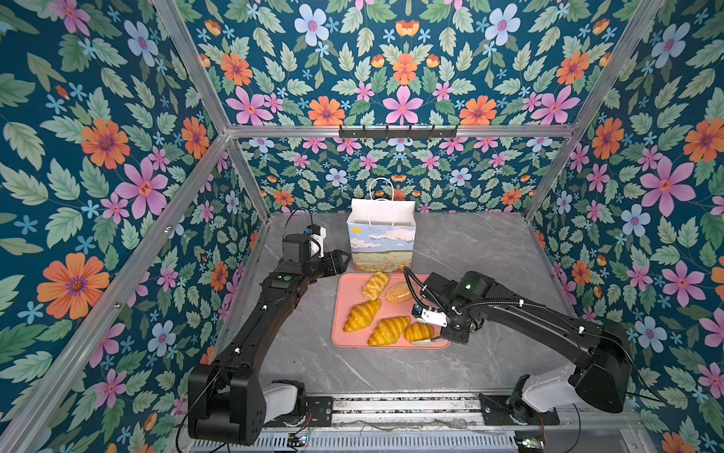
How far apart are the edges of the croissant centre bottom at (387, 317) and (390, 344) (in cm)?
8.3
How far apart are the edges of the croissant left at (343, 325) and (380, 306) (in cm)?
13.6
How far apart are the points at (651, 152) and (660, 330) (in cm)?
45.0
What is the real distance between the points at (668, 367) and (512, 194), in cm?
73.5
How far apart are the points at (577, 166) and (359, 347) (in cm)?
96.8
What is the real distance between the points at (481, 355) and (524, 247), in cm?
49.5
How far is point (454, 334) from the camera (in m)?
0.671
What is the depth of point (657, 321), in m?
0.703
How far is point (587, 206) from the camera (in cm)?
92.2
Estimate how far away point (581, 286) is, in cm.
96.1
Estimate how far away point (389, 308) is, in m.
0.949
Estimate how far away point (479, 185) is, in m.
1.158
